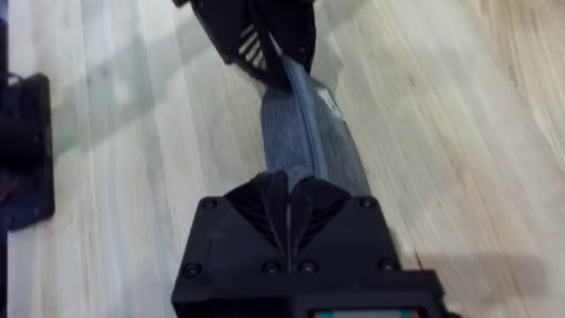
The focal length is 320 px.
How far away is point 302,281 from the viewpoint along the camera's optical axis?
0.100 m

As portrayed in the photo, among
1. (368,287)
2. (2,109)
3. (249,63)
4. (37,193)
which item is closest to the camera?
(368,287)

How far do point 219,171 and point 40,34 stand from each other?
0.368m

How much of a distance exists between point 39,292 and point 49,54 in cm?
31.7

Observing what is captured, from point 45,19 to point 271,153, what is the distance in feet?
1.431

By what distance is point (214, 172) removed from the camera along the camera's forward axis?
0.349 m

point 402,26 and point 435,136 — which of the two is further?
point 402,26

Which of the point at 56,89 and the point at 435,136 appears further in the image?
the point at 56,89

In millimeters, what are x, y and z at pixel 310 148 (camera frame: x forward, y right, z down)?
(234, 17, -4)

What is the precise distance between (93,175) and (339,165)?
0.307 m

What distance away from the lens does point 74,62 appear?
1.444 feet

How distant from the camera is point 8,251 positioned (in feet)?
1.271

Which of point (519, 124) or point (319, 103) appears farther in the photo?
point (519, 124)

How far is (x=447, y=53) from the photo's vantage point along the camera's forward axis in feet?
1.051

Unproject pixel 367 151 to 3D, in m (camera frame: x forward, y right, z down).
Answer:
(0.315, 0.079, -0.003)

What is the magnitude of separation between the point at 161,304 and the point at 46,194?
0.199 meters

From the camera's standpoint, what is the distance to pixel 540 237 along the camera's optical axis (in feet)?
0.865

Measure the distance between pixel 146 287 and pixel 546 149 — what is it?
401mm

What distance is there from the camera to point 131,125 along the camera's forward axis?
391 millimetres

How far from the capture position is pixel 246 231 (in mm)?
134

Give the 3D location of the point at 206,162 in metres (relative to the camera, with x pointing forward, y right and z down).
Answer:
(0.354, -0.088, 0.009)

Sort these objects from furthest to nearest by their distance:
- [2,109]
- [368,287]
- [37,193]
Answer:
[2,109], [37,193], [368,287]

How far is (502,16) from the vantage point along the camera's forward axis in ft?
1.039
